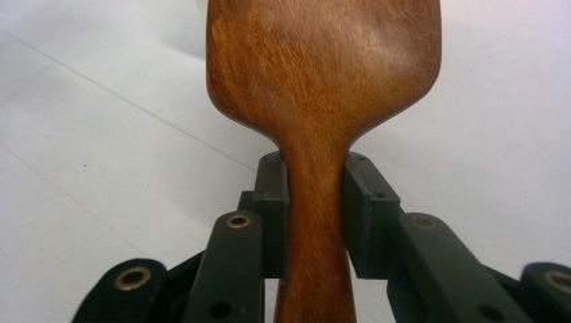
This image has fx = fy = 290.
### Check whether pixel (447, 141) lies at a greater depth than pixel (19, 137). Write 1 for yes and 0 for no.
0

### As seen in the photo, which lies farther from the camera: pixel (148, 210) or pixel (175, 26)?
pixel (175, 26)

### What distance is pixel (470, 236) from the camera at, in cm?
18.7 centimetres

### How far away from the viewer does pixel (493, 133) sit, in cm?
21.7 centimetres

